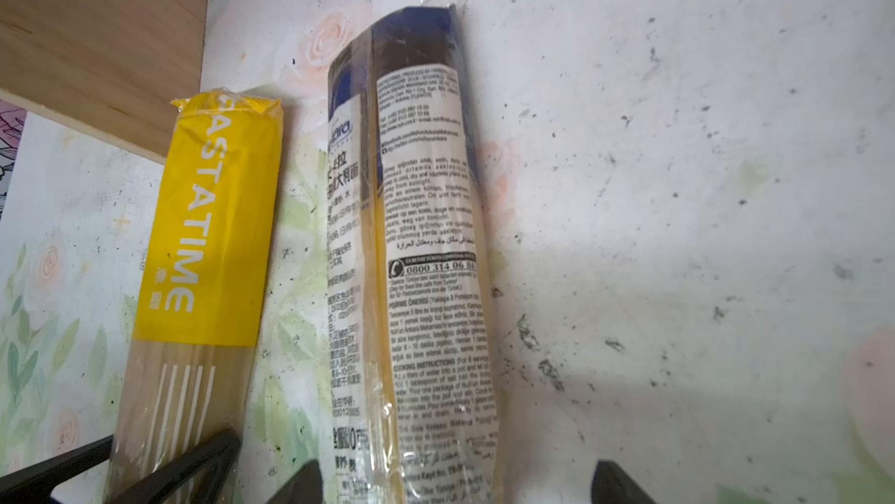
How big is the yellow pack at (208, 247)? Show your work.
Real size: about 14.5 cm
Opposite edges: (194, 343), (231, 92)
Size in pixels = sqrt((231 - 194)^2 + (343 - 92)^2) = 254 px
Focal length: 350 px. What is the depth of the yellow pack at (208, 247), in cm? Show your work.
Depth = focal length * real size / size in pixels = 350 * 14.5 / 254 = 20.0 cm
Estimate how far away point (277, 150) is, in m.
0.222
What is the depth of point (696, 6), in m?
0.136
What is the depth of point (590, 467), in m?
0.129
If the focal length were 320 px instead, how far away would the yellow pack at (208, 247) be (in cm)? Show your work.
Depth = focal length * real size / size in pixels = 320 * 14.5 / 254 = 18.3 cm
